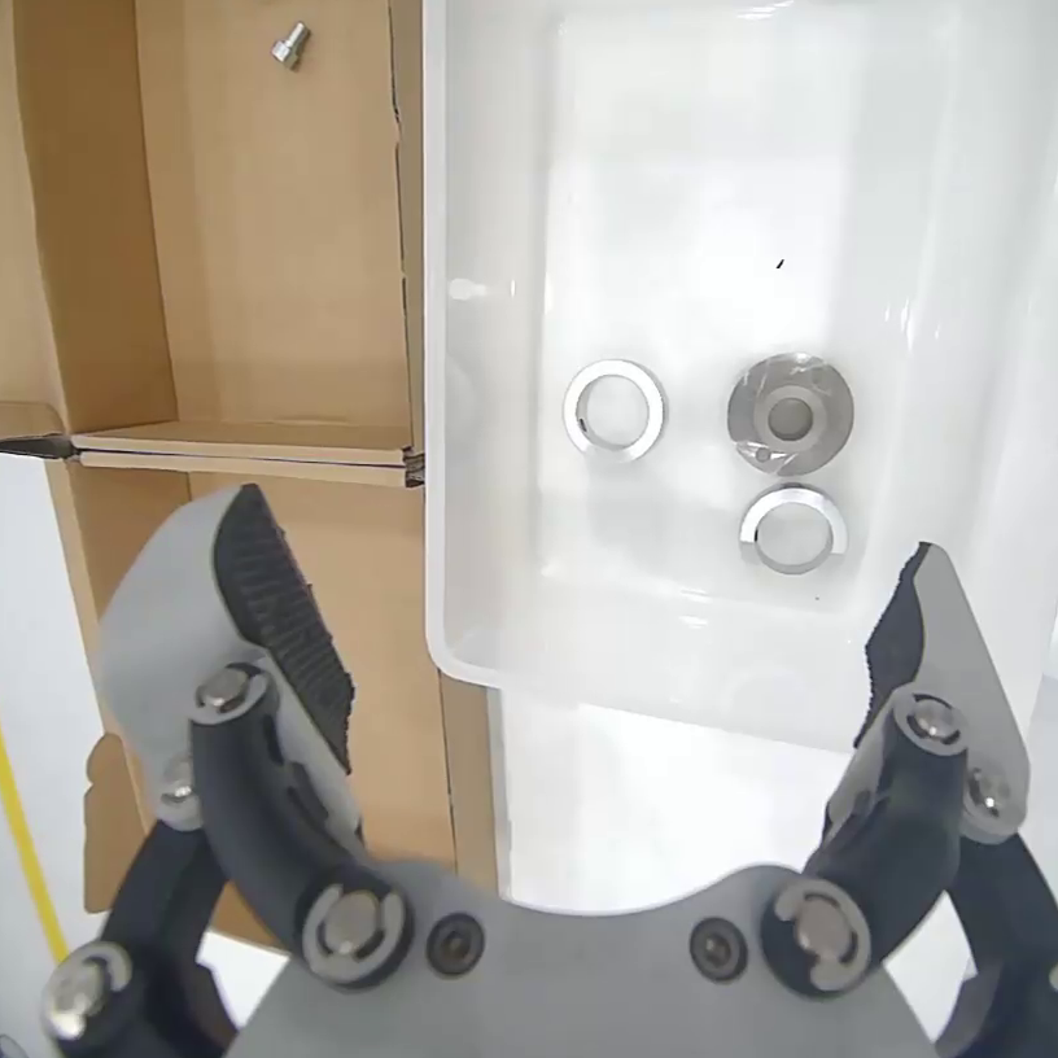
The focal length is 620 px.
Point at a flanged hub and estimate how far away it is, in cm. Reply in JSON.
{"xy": [791, 415], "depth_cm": 27.2}
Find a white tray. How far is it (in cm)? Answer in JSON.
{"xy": [455, 211], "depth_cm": 22.5}
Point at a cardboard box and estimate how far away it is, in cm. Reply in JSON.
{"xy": [40, 211], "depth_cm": 30.1}
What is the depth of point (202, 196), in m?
0.34
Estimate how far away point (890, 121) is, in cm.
25.3
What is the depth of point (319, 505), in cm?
37.0
